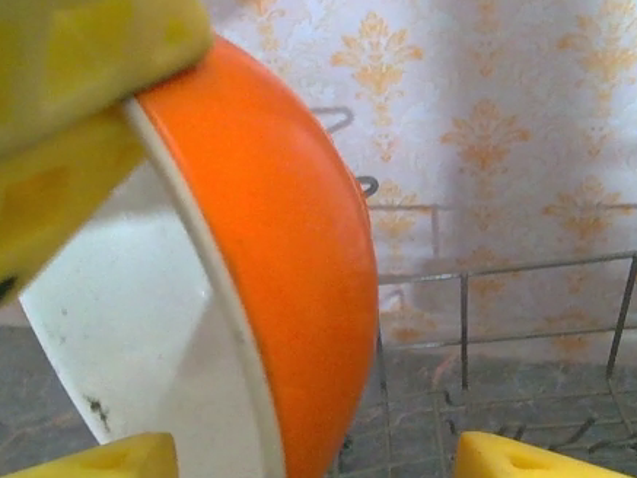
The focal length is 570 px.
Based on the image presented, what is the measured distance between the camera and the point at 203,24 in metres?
0.07

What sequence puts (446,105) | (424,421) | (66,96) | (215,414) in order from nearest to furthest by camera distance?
(66,96), (215,414), (446,105), (424,421)

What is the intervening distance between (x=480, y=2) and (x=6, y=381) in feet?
1.90

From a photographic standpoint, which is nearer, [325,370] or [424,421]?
[325,370]

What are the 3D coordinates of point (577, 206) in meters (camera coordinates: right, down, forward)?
(0.187, -0.024, 0.411)

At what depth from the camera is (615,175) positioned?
390 mm

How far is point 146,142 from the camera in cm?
6.6

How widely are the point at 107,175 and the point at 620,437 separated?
0.48 m

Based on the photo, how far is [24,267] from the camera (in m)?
0.06

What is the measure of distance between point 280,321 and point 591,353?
1.604ft

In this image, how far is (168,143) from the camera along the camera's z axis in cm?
6.6

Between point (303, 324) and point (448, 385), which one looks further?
point (448, 385)

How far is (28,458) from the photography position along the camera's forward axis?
1.687 feet

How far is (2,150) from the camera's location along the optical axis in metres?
0.05

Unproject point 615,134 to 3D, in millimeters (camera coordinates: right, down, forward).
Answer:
(195, -68, 373)

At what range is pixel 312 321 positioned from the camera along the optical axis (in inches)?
3.14

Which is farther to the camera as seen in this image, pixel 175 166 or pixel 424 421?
pixel 424 421

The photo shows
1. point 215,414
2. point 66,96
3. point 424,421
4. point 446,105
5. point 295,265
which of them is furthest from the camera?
point 424,421

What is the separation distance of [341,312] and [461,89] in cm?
32.3

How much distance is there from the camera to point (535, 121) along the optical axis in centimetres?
37.9

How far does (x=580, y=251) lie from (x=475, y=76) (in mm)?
164

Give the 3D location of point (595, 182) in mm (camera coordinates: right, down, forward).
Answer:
(193, -39, 397)

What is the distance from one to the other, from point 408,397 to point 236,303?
1.491ft
